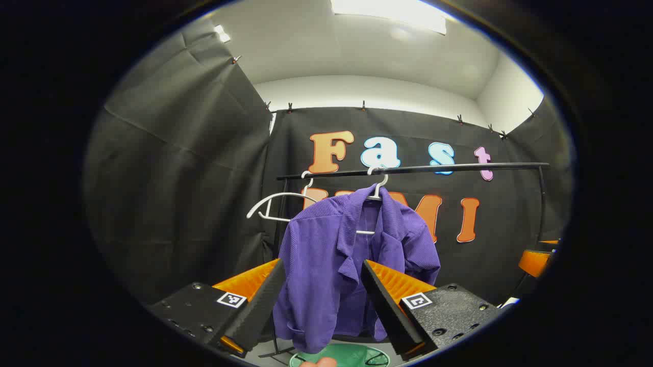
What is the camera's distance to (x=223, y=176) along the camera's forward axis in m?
0.654

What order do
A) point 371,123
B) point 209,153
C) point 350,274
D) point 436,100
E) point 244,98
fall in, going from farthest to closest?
point 436,100
point 371,123
point 244,98
point 209,153
point 350,274

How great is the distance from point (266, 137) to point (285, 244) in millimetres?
962

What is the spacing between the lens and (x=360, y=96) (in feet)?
5.343

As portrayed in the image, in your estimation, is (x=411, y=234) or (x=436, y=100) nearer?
(x=411, y=234)

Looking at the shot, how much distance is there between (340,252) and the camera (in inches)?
12.50

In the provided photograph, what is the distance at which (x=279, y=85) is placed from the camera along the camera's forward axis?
1.870 m

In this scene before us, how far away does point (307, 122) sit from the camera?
106.3 cm

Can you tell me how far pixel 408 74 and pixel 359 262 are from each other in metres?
2.396

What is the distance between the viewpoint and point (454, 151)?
29.91 inches

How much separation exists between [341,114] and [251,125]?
60.4 cm

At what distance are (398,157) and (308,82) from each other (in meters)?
1.904

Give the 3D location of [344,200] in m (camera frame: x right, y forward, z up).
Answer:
(0.042, 0.363, -0.036)

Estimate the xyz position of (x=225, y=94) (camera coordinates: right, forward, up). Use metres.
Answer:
(-0.505, 0.582, 0.531)

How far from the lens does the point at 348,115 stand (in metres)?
1.012

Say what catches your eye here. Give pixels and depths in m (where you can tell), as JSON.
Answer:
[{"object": "horizontal rail", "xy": [459, 167], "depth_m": 0.287}, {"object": "shirt", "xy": [352, 260], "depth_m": 0.317}, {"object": "hanger", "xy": [376, 194]}]

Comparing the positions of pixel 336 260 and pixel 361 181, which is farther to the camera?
pixel 361 181

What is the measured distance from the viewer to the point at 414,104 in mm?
1479
